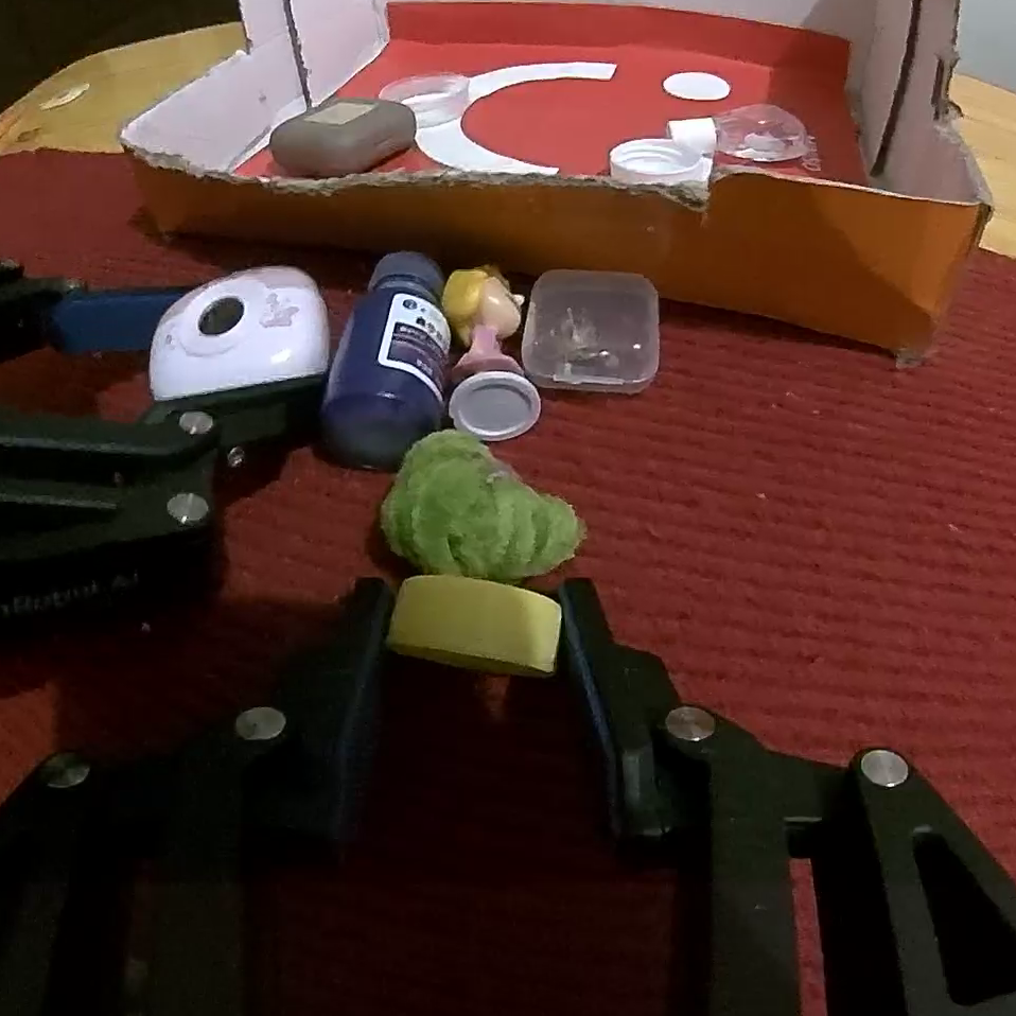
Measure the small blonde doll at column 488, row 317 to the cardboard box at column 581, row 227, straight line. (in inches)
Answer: 1.3 in
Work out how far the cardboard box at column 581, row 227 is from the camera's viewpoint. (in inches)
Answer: 5.8 in
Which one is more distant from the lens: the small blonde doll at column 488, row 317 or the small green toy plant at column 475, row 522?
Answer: The small blonde doll
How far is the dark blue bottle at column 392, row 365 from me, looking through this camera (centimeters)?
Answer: 13.9 cm
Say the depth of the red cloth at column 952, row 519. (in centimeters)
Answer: 12.5 cm
